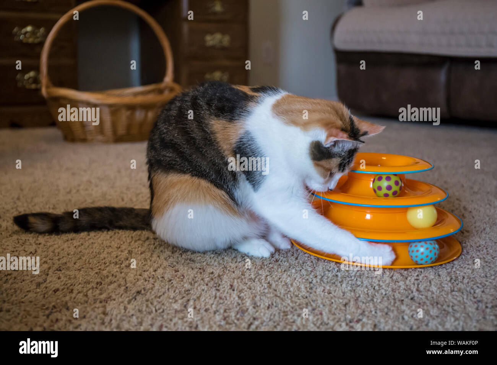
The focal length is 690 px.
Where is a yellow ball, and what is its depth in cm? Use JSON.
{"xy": [422, 216], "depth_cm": 98.7}
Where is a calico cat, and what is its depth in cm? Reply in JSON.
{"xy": [234, 186], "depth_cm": 101.0}
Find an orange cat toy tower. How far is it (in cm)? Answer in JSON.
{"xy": [390, 211], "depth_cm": 100.0}
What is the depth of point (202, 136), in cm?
101.6
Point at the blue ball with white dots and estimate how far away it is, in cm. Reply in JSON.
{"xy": [423, 252], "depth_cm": 96.0}
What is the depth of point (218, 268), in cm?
98.5
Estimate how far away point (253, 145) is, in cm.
98.2
